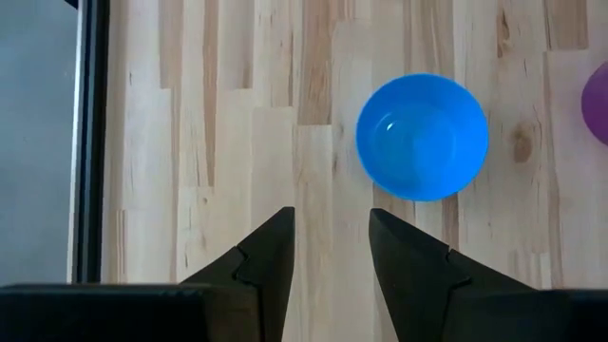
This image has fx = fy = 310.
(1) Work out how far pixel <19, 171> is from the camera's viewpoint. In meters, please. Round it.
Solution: 0.42 m.
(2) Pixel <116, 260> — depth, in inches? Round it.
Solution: 14 in.
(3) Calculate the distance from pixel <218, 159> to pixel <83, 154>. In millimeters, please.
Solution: 162 mm.
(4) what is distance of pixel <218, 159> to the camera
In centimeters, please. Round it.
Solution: 35 cm.
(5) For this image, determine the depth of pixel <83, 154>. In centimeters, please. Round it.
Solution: 36 cm.
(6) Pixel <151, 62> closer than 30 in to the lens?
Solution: Yes.
